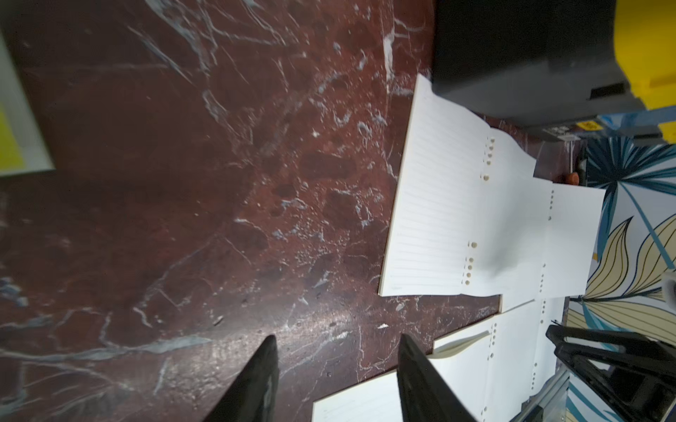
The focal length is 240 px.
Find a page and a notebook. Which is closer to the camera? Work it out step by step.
Page: at (576, 203), depth: about 46.7 cm
Notebook: at (484, 223), depth: about 32.7 cm
Depths: 32.7 < 46.7
Answer: notebook
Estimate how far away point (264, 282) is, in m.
0.17
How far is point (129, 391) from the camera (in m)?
0.14
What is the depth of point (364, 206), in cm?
21.7
